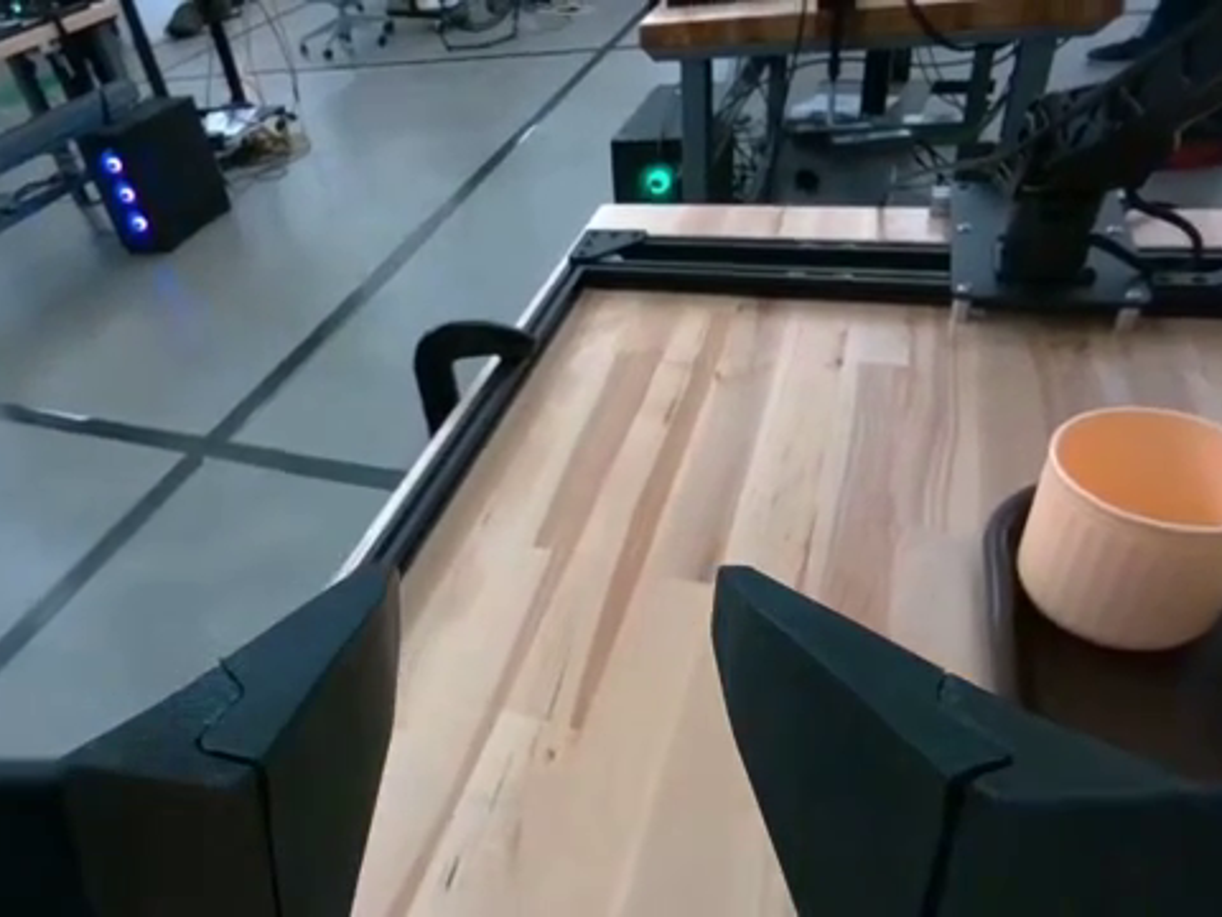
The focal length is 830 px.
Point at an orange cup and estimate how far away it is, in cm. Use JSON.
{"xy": [1164, 495], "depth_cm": 39.2}
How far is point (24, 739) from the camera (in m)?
1.578
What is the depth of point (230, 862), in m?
0.054
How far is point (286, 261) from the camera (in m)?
3.147
